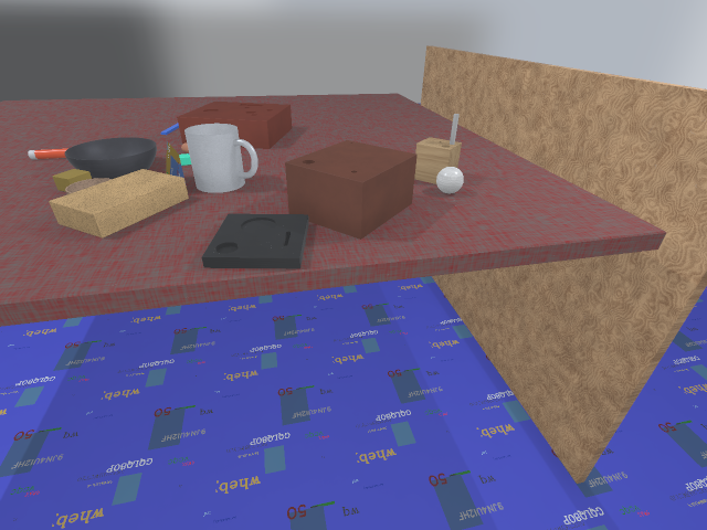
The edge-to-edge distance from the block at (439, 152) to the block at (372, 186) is 10.0 cm.
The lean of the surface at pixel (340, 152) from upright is 90°.
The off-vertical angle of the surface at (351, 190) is 0°.
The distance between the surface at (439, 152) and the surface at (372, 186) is 22.0 cm.
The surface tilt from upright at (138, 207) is 0°.
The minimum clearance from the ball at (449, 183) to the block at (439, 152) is 0.8 cm.
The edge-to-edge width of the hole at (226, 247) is 2.6 cm.
